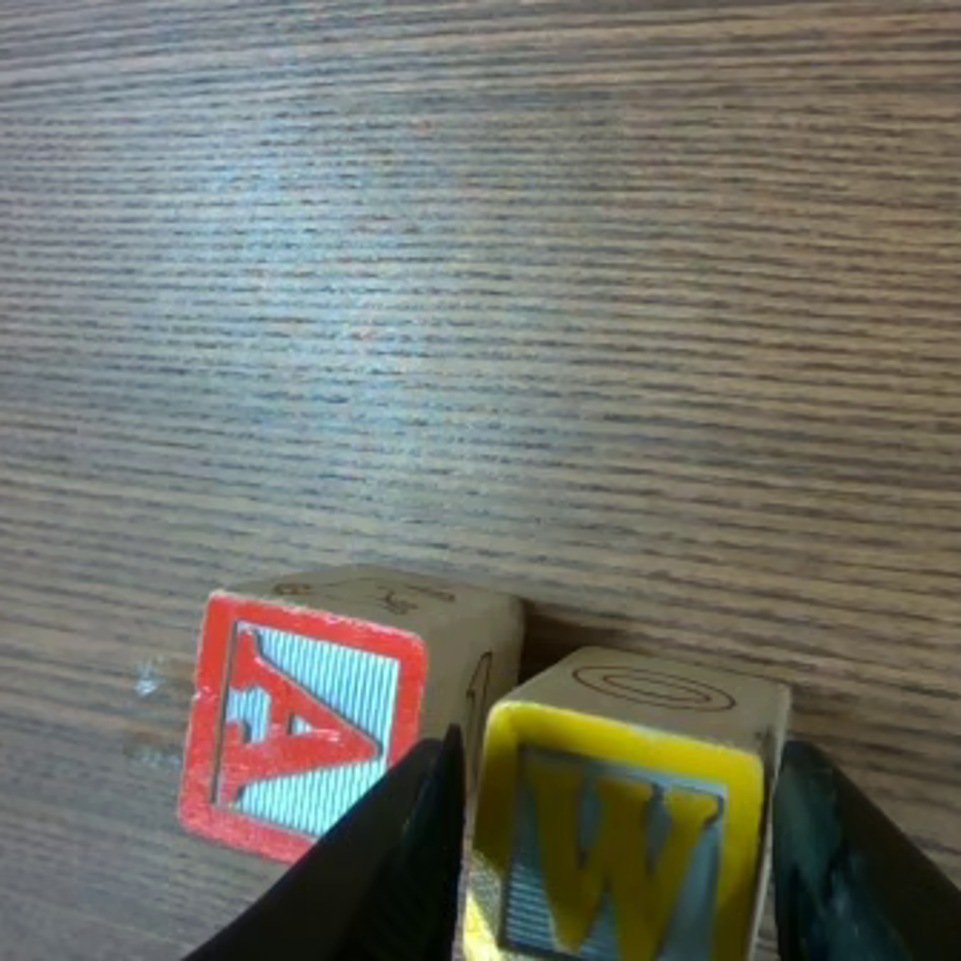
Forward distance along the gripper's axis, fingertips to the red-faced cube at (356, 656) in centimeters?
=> About 1.2 cm.
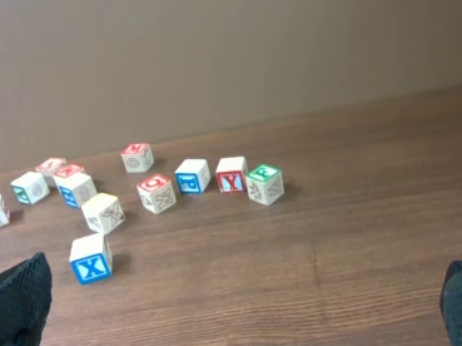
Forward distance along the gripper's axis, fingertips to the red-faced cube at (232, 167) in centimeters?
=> About 33.3 cm.
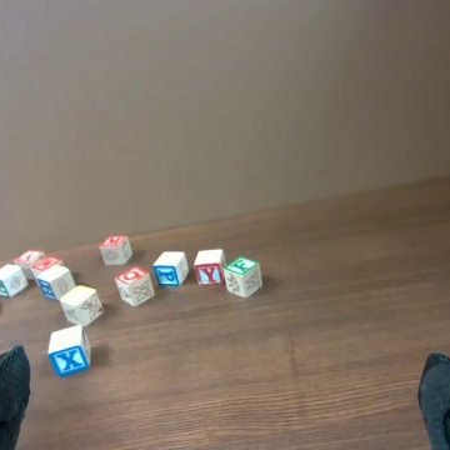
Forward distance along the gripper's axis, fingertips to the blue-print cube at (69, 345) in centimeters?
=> About 21.4 cm.
